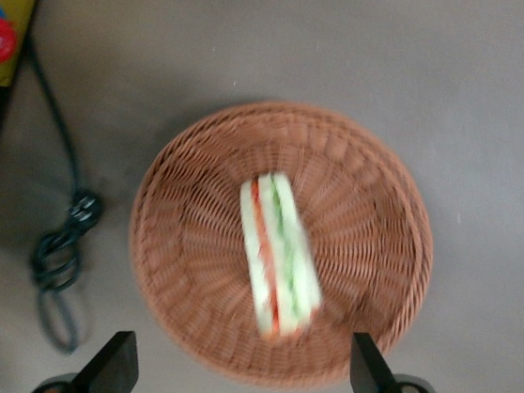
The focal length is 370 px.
Prompt: Relative to the gripper, where exactly is the basket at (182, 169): left/right, above/below, ahead/behind in cm?
Response: 7.6 to the left / 6.8 up / 20.8 forward

Prompt: If the hand keeps moving straight where it points, how far until the fingertips are level with the sandwich in cm?
Response: 14.9

Prompt: Which way to the sandwich from the tool tip, left or right?
Response: right

